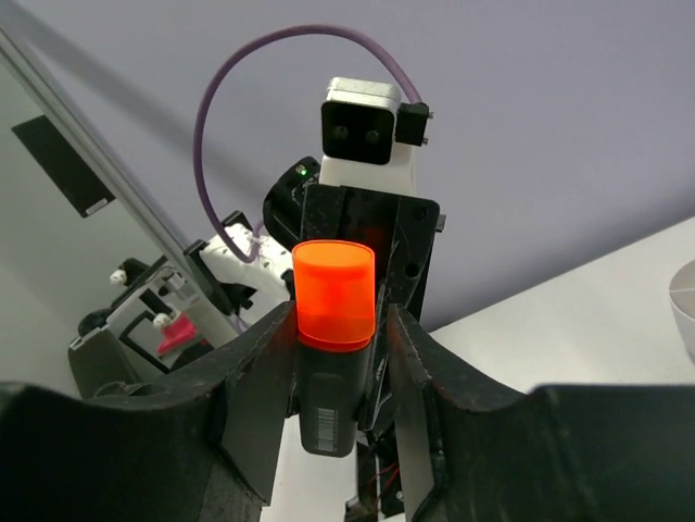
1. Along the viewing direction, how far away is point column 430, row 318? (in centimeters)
Looks like 89.3 cm.
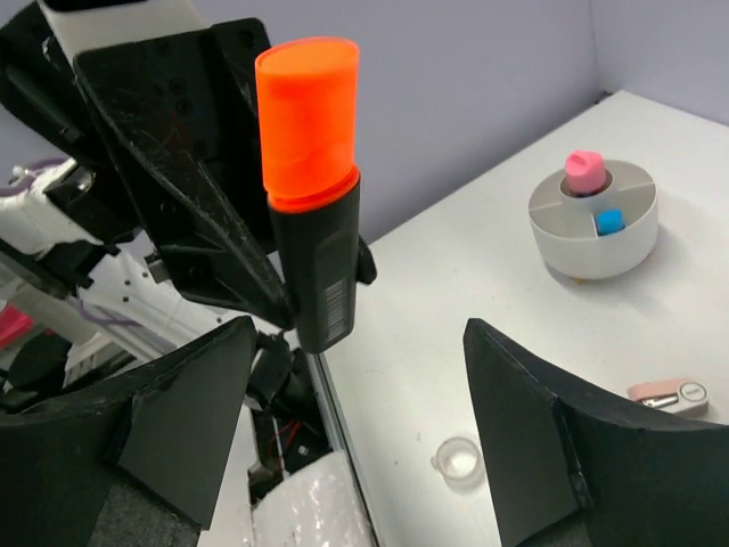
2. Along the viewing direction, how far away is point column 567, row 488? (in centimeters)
Looks like 7.1 cm.
